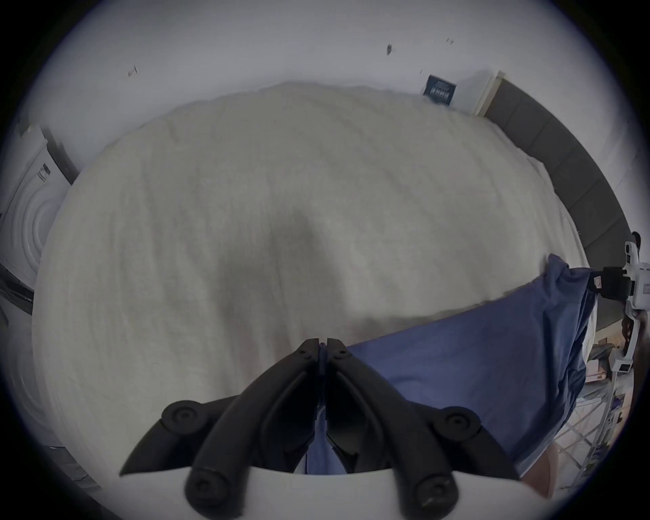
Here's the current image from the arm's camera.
| 3D dist the surface at x=291, y=336 to the surface at x=294, y=105 | 0.467 m |
| Euclidean distance the surface at x=394, y=191 to the surface at x=337, y=167 | 0.084 m |
| estimated depth of the surface at x=337, y=167 | 0.243 m |
| the surface at x=278, y=221 distance from viewpoint | 0.199 m |
